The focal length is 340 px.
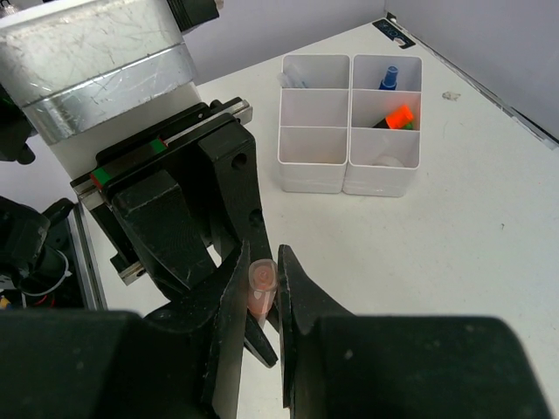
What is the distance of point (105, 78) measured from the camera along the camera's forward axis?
3.02 inches

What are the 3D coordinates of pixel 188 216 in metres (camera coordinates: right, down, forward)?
(-0.036, 0.000, 0.135)

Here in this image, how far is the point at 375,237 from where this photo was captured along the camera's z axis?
47.6 cm

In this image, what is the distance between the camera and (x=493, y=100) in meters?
0.621

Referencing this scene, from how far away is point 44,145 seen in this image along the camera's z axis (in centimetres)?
59.7

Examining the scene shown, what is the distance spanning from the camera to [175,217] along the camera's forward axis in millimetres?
132

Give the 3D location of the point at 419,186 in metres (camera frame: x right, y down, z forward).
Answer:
(0.211, -0.043, 0.515)

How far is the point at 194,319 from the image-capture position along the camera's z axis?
0.071 meters

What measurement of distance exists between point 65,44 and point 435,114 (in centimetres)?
61.8

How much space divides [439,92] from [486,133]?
0.385ft

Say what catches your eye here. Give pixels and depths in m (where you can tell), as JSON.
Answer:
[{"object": "tray", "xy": [316, 175], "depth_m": 0.476}, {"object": "clear cap", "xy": [260, 278]}, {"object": "orange highlighter", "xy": [401, 116], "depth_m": 0.466}, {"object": "blue-capped bottle", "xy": [389, 78], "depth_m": 0.460}]

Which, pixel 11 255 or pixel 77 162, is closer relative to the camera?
pixel 77 162

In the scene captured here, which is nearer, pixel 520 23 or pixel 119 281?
pixel 119 281

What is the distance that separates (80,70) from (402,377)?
8.4 cm

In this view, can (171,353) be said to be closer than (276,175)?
Yes

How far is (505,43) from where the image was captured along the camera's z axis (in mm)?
572

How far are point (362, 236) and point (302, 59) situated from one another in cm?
26.2

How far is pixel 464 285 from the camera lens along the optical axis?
17.14 inches
